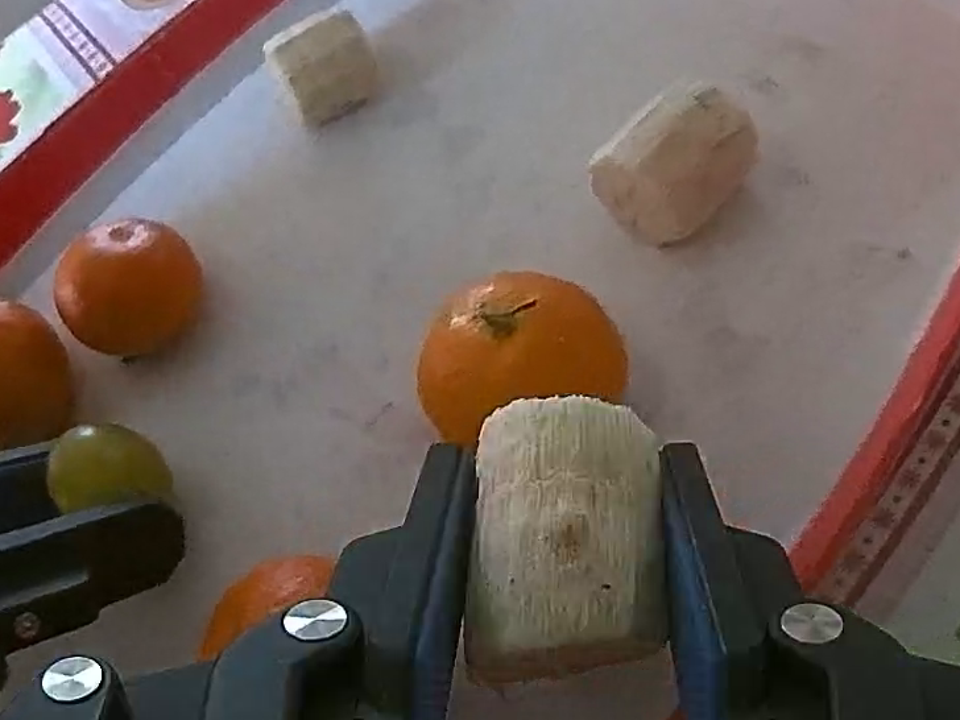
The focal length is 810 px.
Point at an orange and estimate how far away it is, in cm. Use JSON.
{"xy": [510, 335], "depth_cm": 12.8}
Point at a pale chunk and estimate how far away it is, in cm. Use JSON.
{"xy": [562, 591], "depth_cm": 9.4}
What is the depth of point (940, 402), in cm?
14.2
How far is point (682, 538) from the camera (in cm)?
9.5
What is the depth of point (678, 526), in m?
0.098
